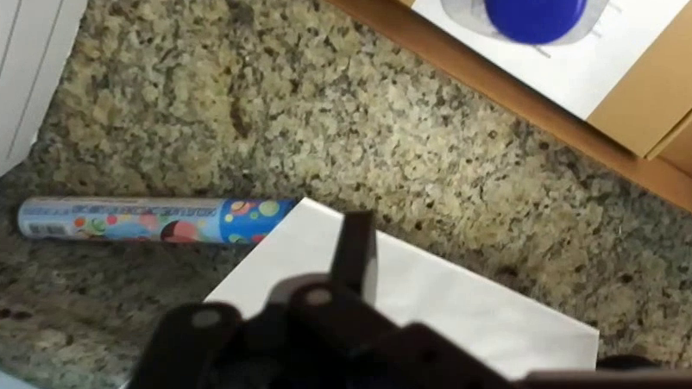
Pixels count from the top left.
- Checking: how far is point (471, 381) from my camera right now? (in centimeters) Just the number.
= 8.6
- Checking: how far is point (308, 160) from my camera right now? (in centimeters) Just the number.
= 48.2
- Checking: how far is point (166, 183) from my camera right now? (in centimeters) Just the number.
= 52.7
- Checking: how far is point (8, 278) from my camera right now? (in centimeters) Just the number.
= 53.0
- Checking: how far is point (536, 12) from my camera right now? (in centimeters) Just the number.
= 17.3
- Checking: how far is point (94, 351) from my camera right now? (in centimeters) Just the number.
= 49.1
